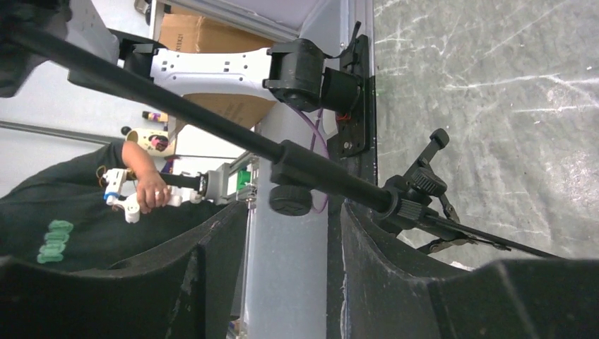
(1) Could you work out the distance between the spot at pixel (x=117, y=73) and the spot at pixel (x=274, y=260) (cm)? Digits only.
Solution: 62.9
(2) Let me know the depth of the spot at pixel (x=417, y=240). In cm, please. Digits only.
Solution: 35.5
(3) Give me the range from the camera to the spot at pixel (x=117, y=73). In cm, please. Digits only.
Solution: 12.4
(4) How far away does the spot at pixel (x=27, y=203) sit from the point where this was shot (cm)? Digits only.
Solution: 85.5
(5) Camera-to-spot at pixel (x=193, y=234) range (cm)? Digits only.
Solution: 9.8
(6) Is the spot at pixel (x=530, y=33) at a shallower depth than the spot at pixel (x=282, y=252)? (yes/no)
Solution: Yes
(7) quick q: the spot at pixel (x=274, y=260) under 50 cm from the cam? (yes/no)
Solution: No
